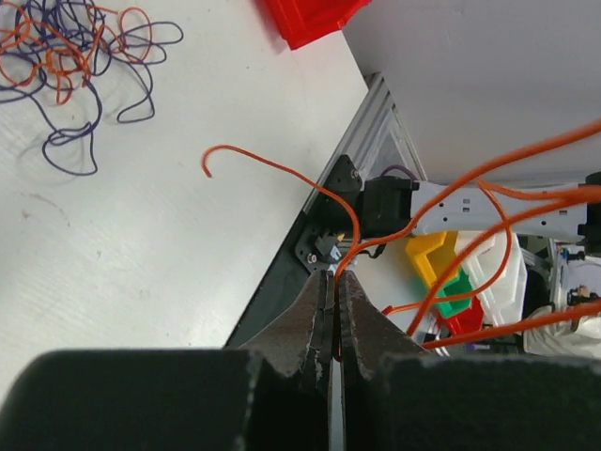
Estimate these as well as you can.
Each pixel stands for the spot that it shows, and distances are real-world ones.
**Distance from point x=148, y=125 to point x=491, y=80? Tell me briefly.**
Between point x=491, y=80 and point x=148, y=125, the distance is 55.7 centimetres.

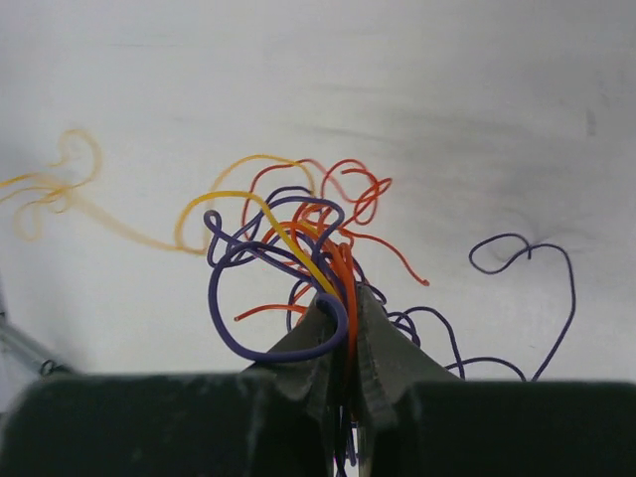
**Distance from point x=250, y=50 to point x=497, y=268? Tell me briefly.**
Between point x=497, y=268 and point x=250, y=50, the distance is 23.9 centimetres.

